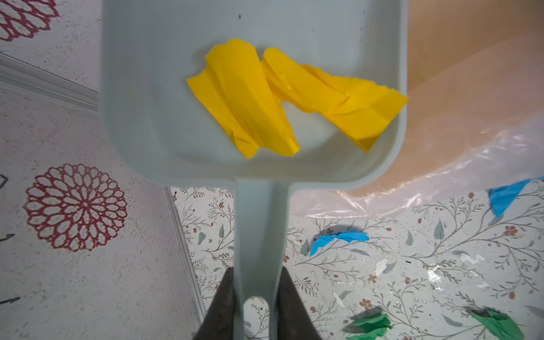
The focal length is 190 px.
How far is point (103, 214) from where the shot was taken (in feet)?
1.358

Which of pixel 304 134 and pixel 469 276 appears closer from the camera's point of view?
pixel 304 134

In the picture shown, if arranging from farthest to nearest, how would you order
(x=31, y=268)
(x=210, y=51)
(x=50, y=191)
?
1. (x=50, y=191)
2. (x=31, y=268)
3. (x=210, y=51)

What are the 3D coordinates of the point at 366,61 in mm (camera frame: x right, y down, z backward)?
(58, -53, -100)

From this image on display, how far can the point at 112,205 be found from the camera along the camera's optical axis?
1.437ft

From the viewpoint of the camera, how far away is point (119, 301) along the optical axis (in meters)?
0.378

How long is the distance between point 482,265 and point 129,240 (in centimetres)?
66.7

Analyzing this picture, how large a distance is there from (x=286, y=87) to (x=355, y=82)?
0.035 meters

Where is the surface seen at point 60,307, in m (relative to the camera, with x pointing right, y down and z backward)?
(-0.312, 0.208, -0.303)

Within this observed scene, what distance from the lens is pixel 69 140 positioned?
41.0 centimetres

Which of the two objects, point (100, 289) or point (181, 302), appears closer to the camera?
point (100, 289)

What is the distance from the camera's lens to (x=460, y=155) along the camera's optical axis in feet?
0.373

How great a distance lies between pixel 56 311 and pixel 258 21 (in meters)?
0.467

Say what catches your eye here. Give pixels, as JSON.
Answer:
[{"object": "dustpan", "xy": [165, 118]}]

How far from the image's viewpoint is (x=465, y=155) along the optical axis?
11.3 cm

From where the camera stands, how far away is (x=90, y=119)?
18.39 inches

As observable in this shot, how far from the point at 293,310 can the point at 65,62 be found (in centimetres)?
56.4

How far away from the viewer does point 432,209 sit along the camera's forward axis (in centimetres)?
33.0
